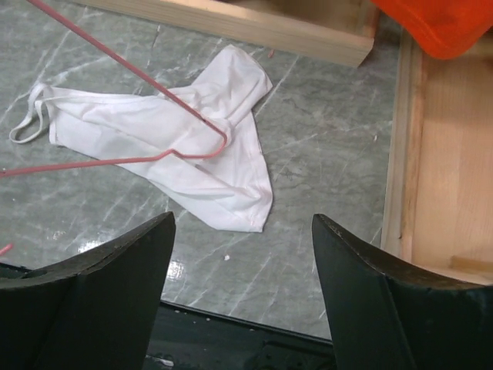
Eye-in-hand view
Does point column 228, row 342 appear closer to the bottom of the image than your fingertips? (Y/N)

Y.

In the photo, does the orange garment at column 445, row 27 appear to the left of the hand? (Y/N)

N.

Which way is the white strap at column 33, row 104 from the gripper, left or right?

left

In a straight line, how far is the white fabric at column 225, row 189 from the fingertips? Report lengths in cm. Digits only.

24.9

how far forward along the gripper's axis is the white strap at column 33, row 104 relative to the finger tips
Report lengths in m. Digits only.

0.242

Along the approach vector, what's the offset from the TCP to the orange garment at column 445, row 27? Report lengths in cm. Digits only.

20.7

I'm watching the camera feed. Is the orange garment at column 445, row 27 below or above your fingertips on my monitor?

Above.

